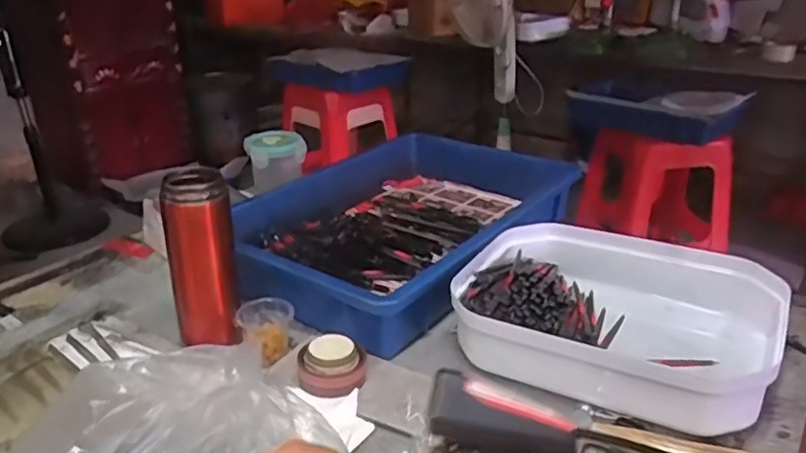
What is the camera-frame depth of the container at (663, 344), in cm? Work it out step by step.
Edges: (450, 295), (782, 359)
Real size across the view: about 30.8 cm
Size in the image = sqrt((782 - 450)^2 + (359 - 295)^2) = 338 px
Focal length: about 650 px
Distance from the camera = focal length * real size / size in the image = 650 * 30.8 / 338 = 59.2 cm
